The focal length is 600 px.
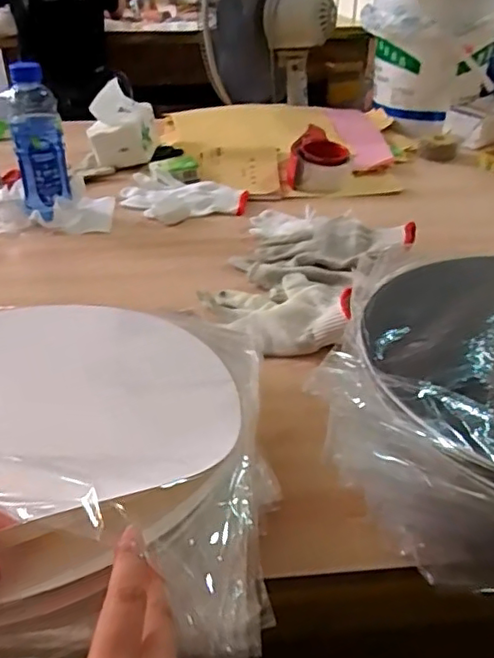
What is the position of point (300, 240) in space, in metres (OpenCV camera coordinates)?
(0.068, -0.112, 0.767)

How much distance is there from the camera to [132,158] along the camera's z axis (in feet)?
3.461

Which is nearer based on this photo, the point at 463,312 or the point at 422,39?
the point at 463,312

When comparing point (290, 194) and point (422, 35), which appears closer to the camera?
point (290, 194)

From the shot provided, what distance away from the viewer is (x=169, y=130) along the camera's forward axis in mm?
1298

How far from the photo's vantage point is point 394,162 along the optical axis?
1.077m

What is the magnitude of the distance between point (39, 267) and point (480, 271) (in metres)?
0.519

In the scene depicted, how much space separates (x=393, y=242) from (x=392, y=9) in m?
0.676

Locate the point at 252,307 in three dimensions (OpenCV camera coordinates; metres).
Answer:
(0.006, -0.023, 0.643)

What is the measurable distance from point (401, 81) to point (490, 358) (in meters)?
0.979

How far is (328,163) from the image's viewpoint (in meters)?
0.971

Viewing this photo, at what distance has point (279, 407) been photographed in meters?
0.529

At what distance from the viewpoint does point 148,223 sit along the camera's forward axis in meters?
0.869

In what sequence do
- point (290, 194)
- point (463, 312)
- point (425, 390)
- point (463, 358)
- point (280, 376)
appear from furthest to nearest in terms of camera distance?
point (290, 194) > point (280, 376) > point (463, 312) > point (463, 358) > point (425, 390)

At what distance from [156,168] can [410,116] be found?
1.908 ft

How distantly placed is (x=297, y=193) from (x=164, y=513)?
740 mm

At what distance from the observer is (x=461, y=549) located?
1.247ft

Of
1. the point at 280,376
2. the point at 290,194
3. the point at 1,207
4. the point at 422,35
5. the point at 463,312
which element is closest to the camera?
the point at 463,312

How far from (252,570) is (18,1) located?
6.820 feet

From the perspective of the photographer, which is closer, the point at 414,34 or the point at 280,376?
the point at 280,376

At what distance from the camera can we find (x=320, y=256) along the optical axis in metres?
0.740

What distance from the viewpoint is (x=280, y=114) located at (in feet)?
4.444

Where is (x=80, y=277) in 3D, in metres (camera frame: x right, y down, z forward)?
(-0.205, -0.063, 0.736)
